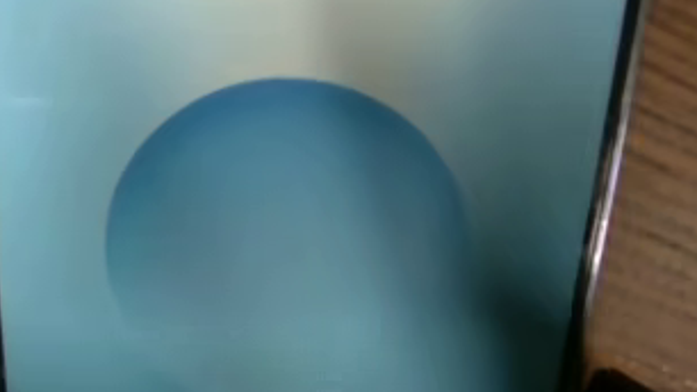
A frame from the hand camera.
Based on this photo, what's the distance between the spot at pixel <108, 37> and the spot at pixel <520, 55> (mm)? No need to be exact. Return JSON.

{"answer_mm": 43}

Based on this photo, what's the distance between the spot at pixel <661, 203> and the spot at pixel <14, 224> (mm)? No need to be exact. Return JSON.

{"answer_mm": 78}

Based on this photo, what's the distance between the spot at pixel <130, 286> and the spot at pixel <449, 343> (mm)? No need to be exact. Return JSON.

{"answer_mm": 38}

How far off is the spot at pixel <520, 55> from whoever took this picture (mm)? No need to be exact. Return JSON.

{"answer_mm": 79}

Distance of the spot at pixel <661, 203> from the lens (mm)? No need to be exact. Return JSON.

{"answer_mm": 95}

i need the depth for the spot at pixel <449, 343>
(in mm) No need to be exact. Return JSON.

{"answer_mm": 91}

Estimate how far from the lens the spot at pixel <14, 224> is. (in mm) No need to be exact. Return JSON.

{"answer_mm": 81}

